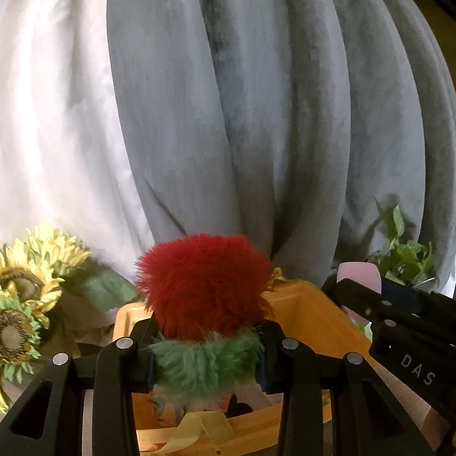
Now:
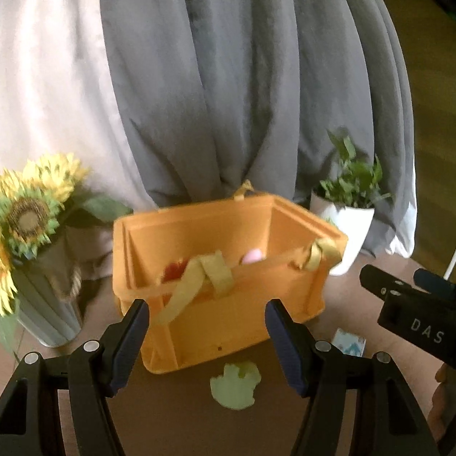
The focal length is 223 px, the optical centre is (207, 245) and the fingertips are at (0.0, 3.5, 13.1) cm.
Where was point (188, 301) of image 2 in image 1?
[184, 446]
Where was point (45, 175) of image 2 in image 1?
[33, 264]
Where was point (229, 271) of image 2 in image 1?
[229, 425]
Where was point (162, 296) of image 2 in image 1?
[155, 444]
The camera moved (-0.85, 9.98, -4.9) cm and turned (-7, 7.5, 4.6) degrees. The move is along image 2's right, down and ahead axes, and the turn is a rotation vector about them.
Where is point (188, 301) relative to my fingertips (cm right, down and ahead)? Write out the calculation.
In image 1: (184, 446)
Lens distortion: too large to triangulate
Estimated depth ≈ 18.5 cm
Right of the camera = (x − centre x) × depth / focal length = (188 − 207) × 18.5 / 223 = -1.6 cm
Down from the camera = (y − centre y) × depth / focal length = (301 − 245) × 18.5 / 223 = 4.6 cm
From the fingertips = (right, down, depth) − fingertips = (-1.6, 4.6, 18.5) − (0.0, 3.5, 13.1) = (-1.6, 1.1, 5.4) cm
Between the fingers? no
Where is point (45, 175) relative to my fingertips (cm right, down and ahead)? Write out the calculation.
In image 1: (33, 264)
Lens distortion: too large to triangulate
Estimated depth ≈ 20.9 cm
Right of the camera ≈ -19.7 cm
Down from the camera ≈ -8.5 cm
From the fingertips = (right, down, depth) − fingertips = (-19.7, -8.5, 20.9) − (0.0, 3.5, 13.1) = (-19.7, -12.0, 7.8) cm
Between the fingers? no
